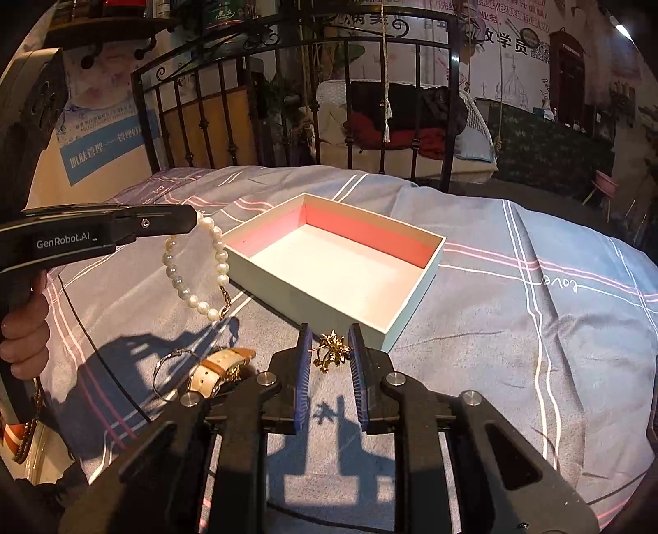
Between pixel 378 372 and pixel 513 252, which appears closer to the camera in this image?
pixel 378 372

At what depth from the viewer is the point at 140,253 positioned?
1.068 feet

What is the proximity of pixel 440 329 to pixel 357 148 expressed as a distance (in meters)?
1.240

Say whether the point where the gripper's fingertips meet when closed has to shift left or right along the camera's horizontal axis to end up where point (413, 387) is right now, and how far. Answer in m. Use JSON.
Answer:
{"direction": "right", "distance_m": 0.027}

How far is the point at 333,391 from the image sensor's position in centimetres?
16.9

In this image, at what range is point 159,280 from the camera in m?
0.269

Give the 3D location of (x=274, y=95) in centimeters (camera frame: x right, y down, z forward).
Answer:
(-45.5, -144.6, 177.1)

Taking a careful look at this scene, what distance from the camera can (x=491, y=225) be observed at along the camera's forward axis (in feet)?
1.115

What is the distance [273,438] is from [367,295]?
161 millimetres

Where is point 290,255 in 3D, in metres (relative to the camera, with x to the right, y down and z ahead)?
(-0.045, -0.013, 0.305)

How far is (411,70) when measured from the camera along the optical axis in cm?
172.9

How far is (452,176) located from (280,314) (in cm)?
131.4

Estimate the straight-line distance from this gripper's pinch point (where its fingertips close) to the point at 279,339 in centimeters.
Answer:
9.3

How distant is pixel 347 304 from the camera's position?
0.799 feet

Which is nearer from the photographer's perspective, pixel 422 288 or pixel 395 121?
pixel 422 288

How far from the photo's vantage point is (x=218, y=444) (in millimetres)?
118

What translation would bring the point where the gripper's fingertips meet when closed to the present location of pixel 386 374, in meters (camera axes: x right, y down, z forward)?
(0.020, 0.002, -0.047)

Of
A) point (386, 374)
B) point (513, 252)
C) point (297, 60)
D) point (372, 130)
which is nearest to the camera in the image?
point (386, 374)

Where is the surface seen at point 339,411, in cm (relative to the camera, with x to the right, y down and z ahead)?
(0.8, 10.1, 15.5)

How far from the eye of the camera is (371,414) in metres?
0.065

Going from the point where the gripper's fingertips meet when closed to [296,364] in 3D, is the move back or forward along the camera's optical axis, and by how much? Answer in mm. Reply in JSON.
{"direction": "back", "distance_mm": 41}

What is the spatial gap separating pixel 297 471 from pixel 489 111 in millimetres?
2469

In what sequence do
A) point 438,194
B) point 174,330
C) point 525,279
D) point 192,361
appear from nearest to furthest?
point 192,361 < point 174,330 < point 525,279 < point 438,194

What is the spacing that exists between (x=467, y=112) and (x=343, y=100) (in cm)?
85.0

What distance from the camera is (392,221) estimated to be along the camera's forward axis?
27.6 cm

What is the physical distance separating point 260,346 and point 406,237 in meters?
0.191

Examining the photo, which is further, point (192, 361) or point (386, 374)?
point (192, 361)
